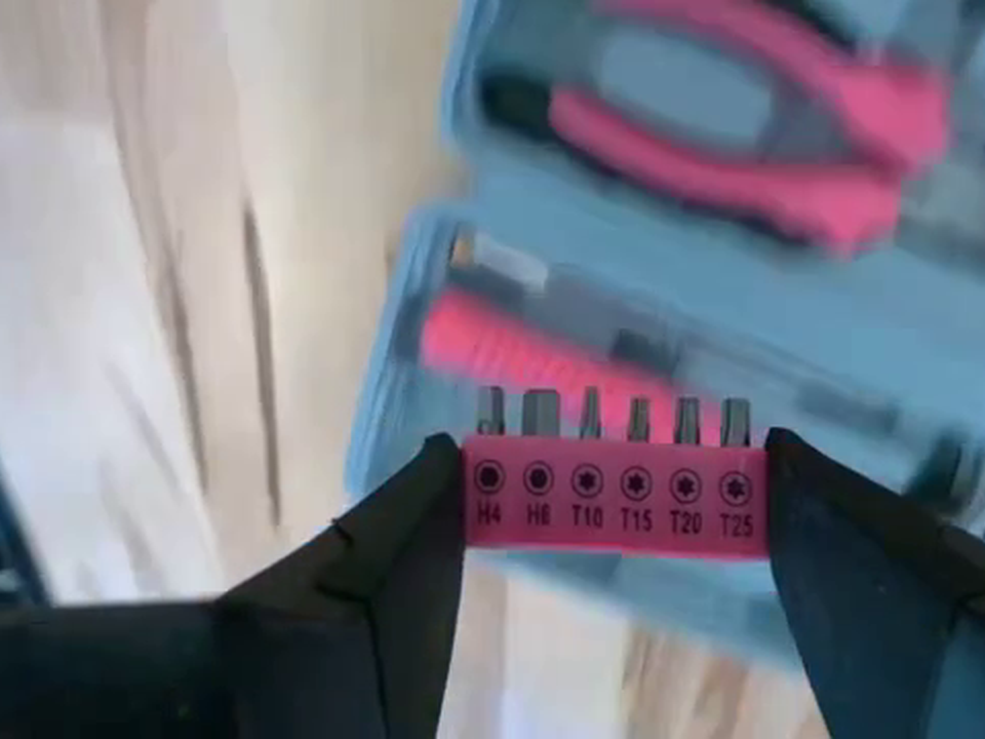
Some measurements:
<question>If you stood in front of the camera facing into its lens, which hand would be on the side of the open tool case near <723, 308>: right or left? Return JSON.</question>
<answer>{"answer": "left"}</answer>
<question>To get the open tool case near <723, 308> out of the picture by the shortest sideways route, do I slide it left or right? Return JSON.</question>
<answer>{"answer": "right"}</answer>
